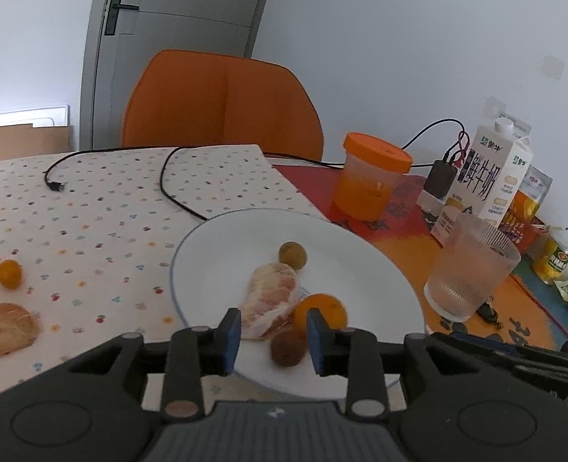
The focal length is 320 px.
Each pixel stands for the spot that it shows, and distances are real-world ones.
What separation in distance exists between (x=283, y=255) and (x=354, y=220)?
0.628 ft

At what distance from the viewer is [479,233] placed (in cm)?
32.7

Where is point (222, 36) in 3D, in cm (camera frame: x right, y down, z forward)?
(-31.4, -102.4, 143.1)

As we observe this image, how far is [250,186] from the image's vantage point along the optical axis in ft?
1.453

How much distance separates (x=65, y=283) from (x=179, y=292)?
11.1 centimetres

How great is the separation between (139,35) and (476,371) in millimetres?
1681

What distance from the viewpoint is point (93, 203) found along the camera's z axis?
1.024 ft

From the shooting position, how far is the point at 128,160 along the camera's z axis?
1.372ft

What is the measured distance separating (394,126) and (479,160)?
56.5cm

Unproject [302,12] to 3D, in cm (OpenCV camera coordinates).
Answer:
(8.7, -97.6, 117.8)

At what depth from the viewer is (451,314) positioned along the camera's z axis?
31.1cm

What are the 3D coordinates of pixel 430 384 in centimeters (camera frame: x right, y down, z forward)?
(3.5, 3.6, 6.4)

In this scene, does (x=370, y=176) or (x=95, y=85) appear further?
(x=95, y=85)

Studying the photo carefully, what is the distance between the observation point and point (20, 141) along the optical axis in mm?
1095

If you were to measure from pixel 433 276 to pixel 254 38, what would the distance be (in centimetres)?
164.9

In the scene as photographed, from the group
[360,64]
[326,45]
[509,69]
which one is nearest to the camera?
[509,69]

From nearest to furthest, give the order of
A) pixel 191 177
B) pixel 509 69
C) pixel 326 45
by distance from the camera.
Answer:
pixel 191 177
pixel 509 69
pixel 326 45

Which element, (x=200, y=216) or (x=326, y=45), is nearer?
(x=200, y=216)

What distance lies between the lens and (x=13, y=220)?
0.248 meters

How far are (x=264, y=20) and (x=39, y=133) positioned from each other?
1.279 meters

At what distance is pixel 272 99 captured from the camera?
0.732 metres

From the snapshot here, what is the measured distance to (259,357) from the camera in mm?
206

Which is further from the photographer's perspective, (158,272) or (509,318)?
(509,318)
